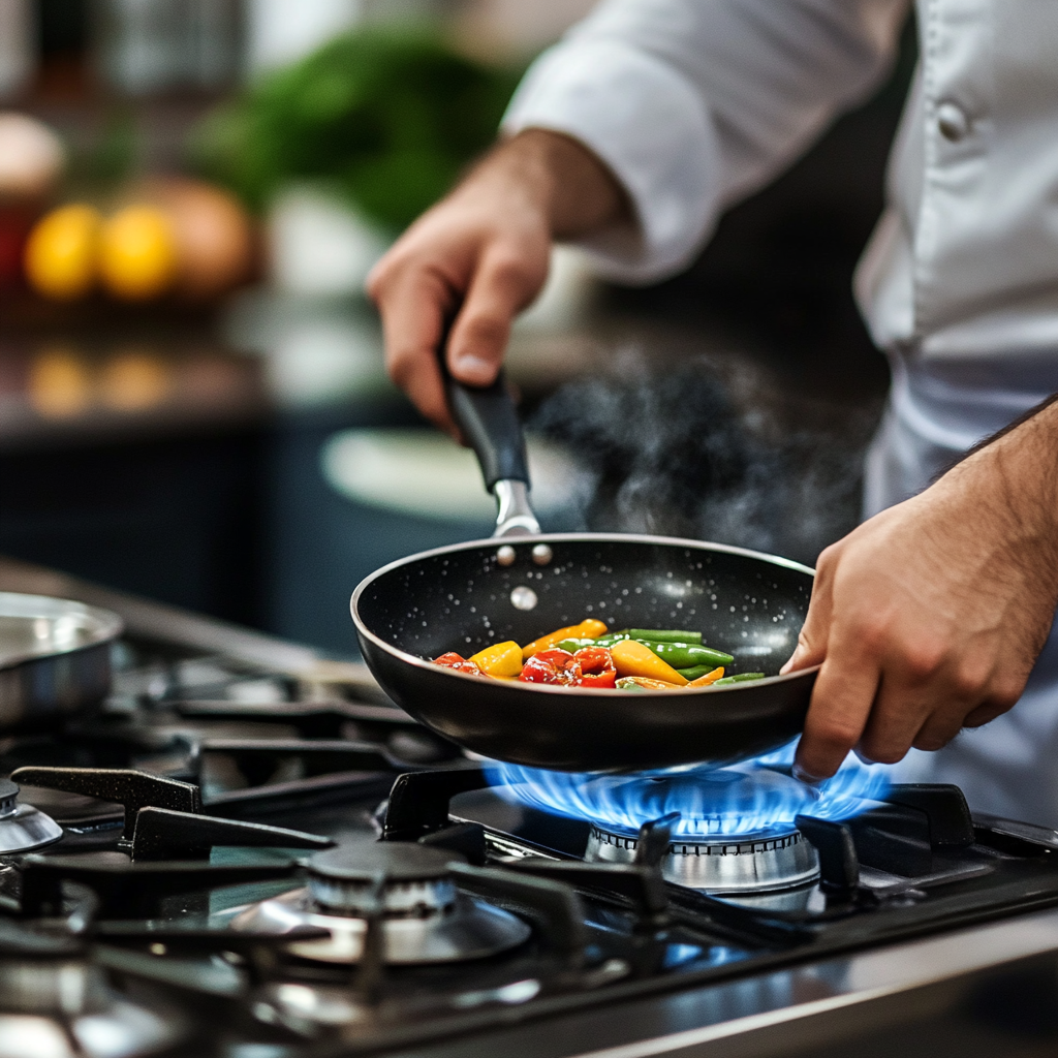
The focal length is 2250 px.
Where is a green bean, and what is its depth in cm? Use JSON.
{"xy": [687, 654], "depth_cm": 125.2}
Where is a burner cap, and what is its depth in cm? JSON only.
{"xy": [384, 863], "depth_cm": 101.6}
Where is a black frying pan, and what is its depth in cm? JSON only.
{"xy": [573, 595], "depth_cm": 132.4}
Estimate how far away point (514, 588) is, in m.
1.320
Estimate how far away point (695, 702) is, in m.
1.059
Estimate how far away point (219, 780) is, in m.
1.265
